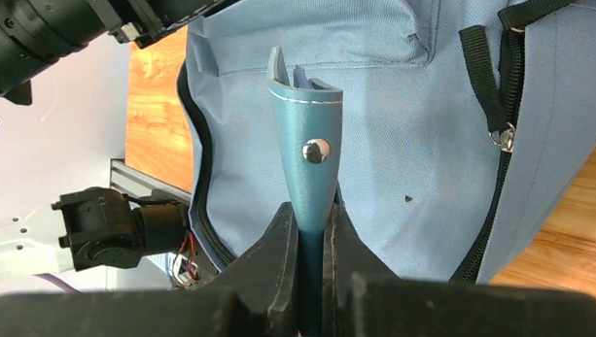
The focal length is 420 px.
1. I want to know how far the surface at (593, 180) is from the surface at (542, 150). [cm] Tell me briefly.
~7.5 cm
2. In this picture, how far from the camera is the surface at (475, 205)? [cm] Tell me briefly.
About 21.0 cm from the camera.
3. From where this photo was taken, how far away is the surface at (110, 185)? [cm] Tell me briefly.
It's roughly 79.6 cm from the lens.
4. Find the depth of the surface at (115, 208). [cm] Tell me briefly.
48.3 cm.
